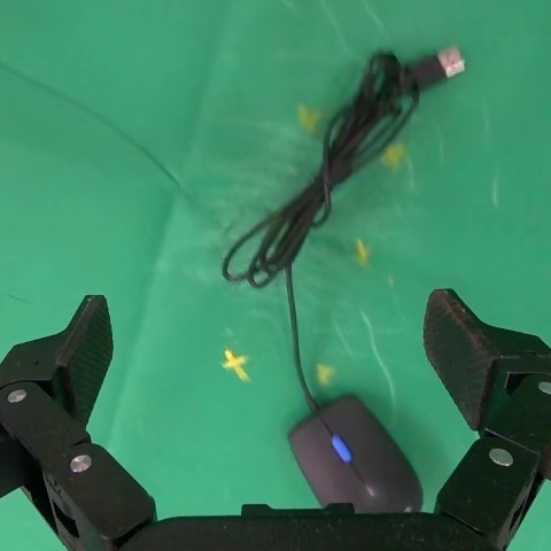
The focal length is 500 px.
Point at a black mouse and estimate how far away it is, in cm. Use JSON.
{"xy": [355, 465], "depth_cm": 30.6}
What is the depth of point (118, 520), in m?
0.071
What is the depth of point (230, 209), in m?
0.282
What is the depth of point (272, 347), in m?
0.307
